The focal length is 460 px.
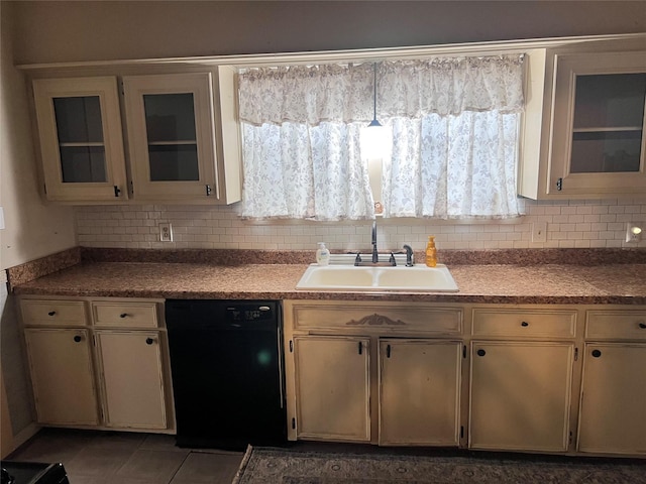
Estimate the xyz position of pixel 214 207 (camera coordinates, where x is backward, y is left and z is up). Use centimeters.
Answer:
(-280, 66, 21)

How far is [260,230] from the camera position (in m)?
2.78

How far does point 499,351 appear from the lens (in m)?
2.15

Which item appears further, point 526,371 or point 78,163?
point 78,163

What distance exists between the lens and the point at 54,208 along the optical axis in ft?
8.98

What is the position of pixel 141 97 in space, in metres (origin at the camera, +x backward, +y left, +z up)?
(-2.40, 0.95, 0.76)

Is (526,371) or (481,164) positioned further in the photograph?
(481,164)

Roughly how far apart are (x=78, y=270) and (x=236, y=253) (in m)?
0.94

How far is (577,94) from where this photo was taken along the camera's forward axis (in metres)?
2.19

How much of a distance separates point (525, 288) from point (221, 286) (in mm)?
1466

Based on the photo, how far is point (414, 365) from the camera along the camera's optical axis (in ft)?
7.26

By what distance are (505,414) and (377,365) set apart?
655 mm

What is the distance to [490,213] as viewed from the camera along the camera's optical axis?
258cm

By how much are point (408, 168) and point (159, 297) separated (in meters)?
1.50

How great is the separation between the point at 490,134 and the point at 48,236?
8.48 ft

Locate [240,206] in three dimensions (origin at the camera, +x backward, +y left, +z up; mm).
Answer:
(-2781, 498, 217)

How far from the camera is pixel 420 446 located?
2312mm

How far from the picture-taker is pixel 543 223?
102 inches

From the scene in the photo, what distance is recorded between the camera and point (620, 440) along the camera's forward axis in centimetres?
217

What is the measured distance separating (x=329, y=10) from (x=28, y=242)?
2025 mm
